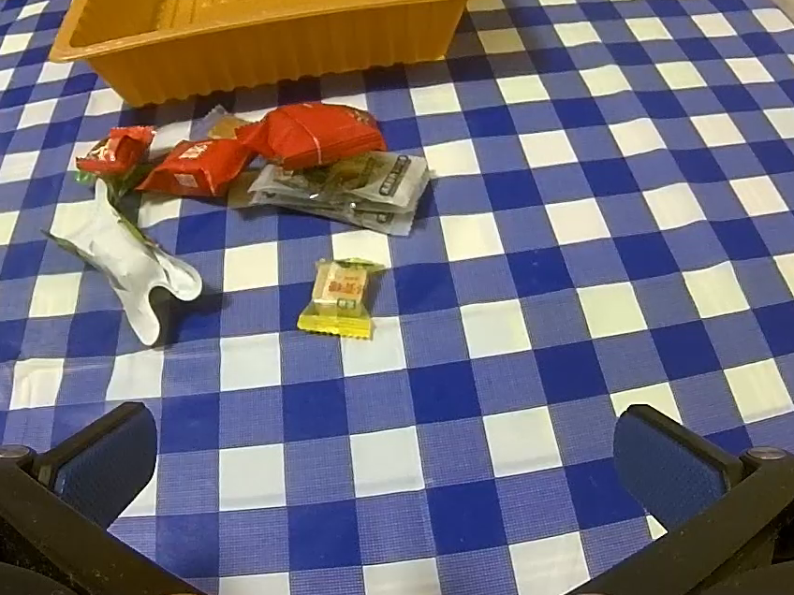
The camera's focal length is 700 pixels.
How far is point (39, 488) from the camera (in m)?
0.077
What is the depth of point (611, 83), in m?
0.416
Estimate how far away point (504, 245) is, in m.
0.338
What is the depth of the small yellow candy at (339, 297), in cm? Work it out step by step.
True size ≈ 3.5 cm
Endpoints: (333, 335), (345, 260)
Size in pixels = √((345 - 333)² + (335 - 260)²) = 76 px
Depth = focal length · true size / size in pixels = 700 · 3.5 / 76 = 32.2 cm
